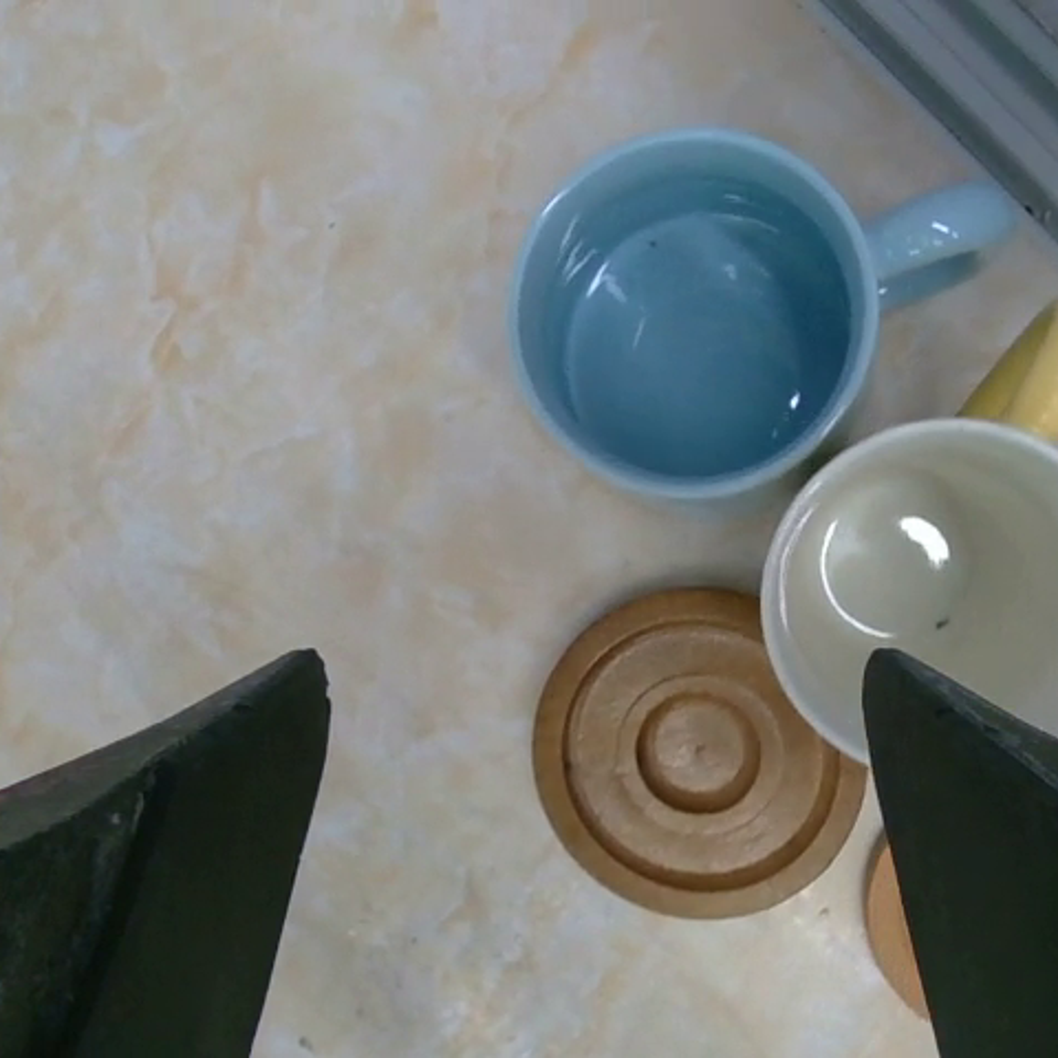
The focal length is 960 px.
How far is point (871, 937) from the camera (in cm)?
31.4
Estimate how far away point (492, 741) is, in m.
0.334
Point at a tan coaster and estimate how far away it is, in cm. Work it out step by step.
Location: (699, 794)
Edges: (595, 622), (774, 902)
Apparent span = √((774 - 595)² + (902 - 622)²) = 332 px
True span ≈ 11.0 cm
Distance from the camera = focal length · true span / apparent span = 960 · 11.0 / 332 = 31.8 cm
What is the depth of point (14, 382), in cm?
35.8
